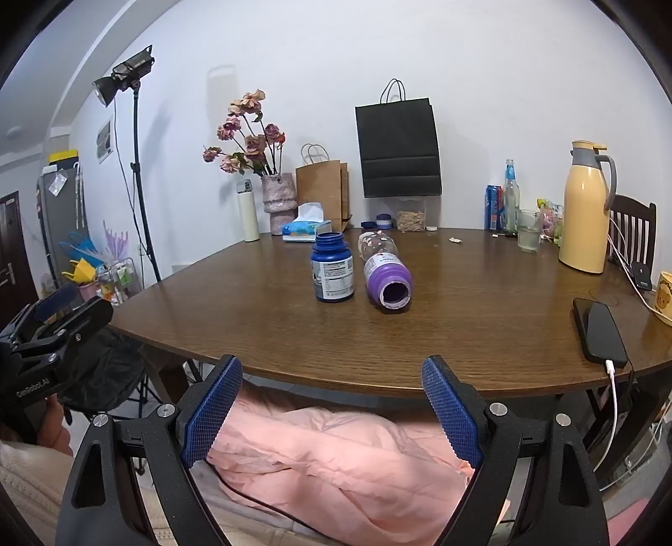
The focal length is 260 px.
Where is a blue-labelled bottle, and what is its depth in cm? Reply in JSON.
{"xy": [332, 256], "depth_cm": 36.5}
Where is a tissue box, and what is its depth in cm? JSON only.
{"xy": [299, 230], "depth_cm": 78.7}
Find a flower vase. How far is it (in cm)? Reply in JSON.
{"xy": [278, 188], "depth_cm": 89.3}
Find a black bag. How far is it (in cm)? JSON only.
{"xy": [397, 133], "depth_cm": 68.6}
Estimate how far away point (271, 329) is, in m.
0.336
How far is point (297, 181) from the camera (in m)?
0.943
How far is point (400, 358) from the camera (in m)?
0.253
